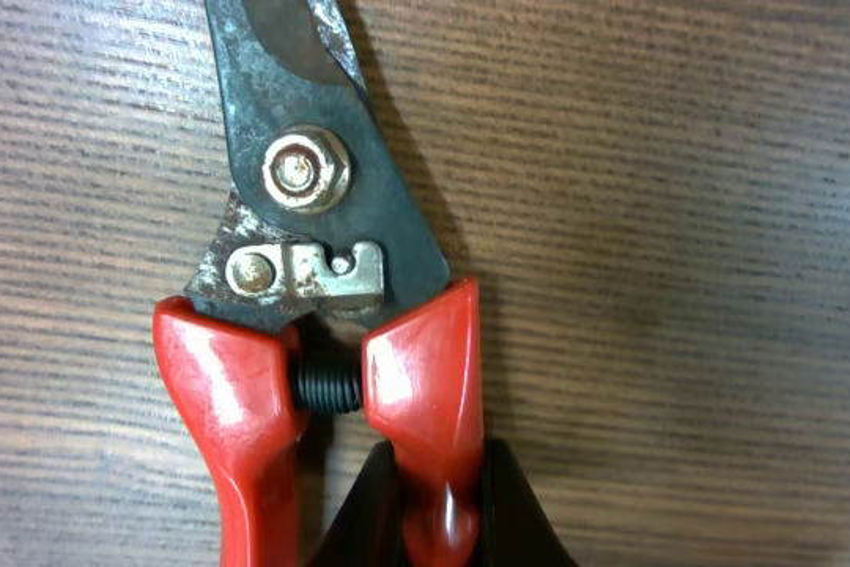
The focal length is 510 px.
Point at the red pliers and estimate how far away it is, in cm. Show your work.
Position in the image: (325, 252)
Edge pixels: (159, 360), (445, 263)
Span in the image = √((445 - 159)² + (360 - 263)²) = 302 px
Physical span ≈ 4.6 cm
Depth = focal length · physical span / span in the image = 510 · 4.6 / 302 = 7.8 cm
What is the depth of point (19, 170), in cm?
8.3
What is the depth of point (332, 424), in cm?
9.6
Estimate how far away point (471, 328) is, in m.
0.077
